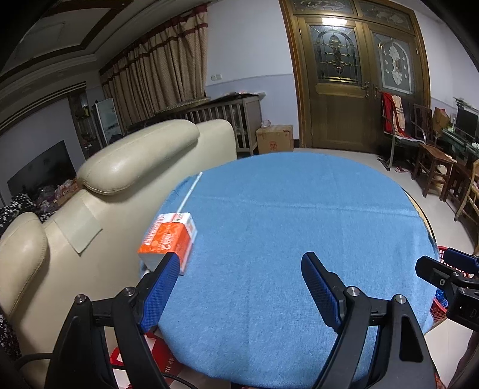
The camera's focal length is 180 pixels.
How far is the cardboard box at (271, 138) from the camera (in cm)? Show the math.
Actual size ≈ 48.1 cm
Edge pixels: (256, 140), (293, 137)
Size in the image = √((293 - 256)² + (140 - 137)²) = 37 px
Depth = focal length · actual size / size in the image = 180 · 48.1 / 37 = 234.0 cm
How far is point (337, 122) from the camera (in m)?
2.189
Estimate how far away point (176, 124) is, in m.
0.623
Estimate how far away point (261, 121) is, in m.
2.475
